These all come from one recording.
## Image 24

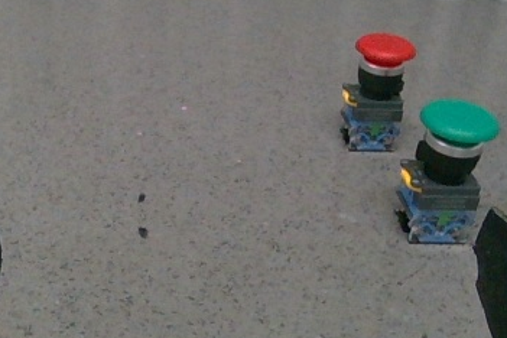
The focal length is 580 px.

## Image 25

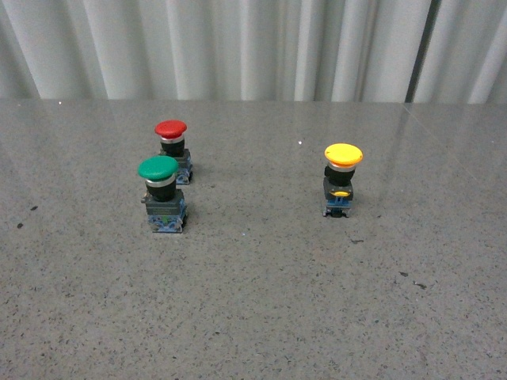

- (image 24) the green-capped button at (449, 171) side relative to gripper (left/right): right
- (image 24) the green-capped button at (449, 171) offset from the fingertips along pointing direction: 0.164 m
